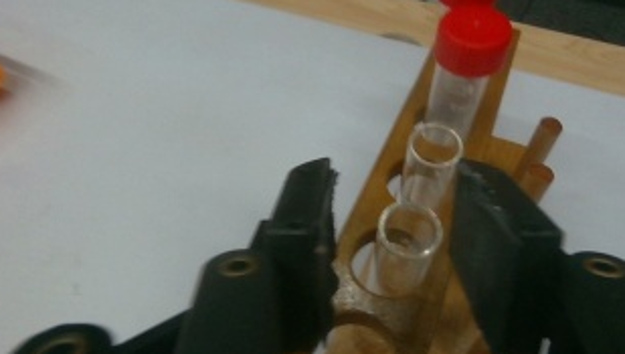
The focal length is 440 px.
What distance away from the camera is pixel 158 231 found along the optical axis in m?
0.24

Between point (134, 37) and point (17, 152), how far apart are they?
125mm

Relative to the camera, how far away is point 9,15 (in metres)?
0.38

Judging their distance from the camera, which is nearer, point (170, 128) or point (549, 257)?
point (549, 257)

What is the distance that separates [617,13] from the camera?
1415mm

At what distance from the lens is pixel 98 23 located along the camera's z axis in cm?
37.0

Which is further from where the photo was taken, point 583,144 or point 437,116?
point 583,144

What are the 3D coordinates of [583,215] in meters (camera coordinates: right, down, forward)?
(0.148, 0.021, 0.228)

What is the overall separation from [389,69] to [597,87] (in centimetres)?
16.4

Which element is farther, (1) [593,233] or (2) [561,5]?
(2) [561,5]

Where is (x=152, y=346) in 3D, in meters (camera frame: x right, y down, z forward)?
(-0.023, 0.025, 0.067)

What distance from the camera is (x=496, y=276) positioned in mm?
75

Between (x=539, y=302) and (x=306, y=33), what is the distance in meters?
0.31

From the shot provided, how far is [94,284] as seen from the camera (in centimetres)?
22.3

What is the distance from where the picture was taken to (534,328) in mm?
72

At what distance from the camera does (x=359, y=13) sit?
0.40 m

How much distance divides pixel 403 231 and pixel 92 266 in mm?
183

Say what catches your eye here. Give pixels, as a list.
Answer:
- uncapped tube (407, 251)
